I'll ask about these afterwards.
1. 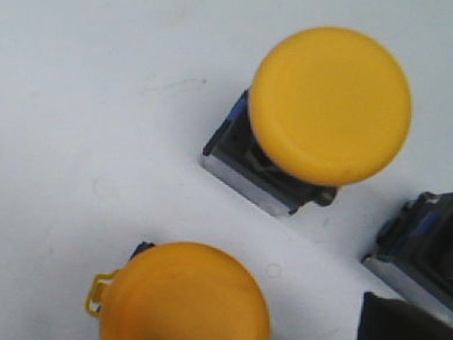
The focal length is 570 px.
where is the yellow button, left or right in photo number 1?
Right.
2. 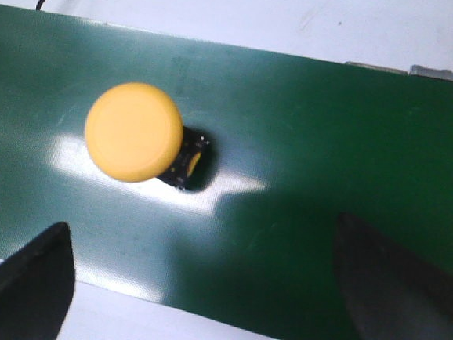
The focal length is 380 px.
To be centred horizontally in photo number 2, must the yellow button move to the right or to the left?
Right.
